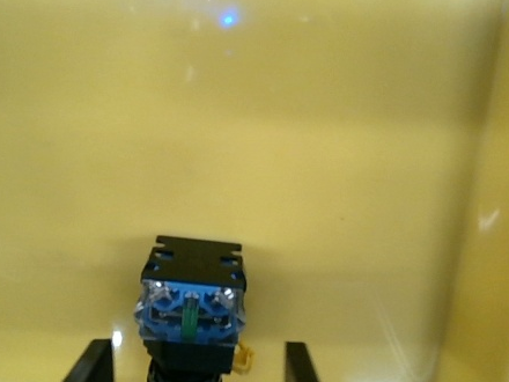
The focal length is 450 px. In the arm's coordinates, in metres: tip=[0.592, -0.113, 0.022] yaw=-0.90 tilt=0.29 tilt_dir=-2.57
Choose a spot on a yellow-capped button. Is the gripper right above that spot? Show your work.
Yellow-capped button: at (191, 315)
Going straight down, the gripper lands at: (201, 362)
Offset right in the picture ≈ -0.002 m
Offset up in the picture ≈ 0.027 m
Picture right, in the arm's axes = (cos(yaw), sin(yaw)) = (cos(-0.90), sin(-0.90)) = (0.622, -0.783)
Picture up, in the arm's axes = (-sin(yaw), cos(yaw)) = (0.783, 0.622)
Move = offset right × picture right + offset up × picture up = -0.002 × (0.622, -0.783) + 0.027 × (0.783, 0.622) = (0.020, 0.018) m
Goal = tip + move = (0.592, -0.113) + (0.020, 0.018) = (0.612, -0.095) m
Length of the move = √(0.020² + 0.018²) = 0.027 m
Lined up (within 0.02 m)? 0.027 ≥ 0.02, so no
